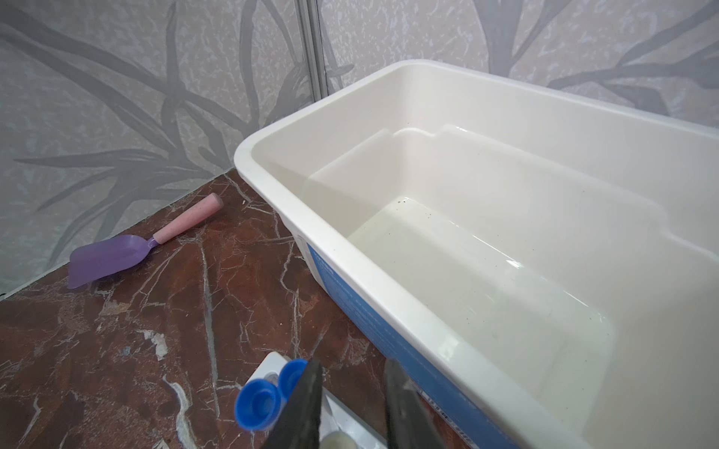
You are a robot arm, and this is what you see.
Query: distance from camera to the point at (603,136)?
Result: 0.198 m
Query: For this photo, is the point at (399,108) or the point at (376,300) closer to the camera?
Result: the point at (376,300)
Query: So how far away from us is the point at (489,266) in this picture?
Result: 0.304 m
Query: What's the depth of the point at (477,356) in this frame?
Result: 0.094 m
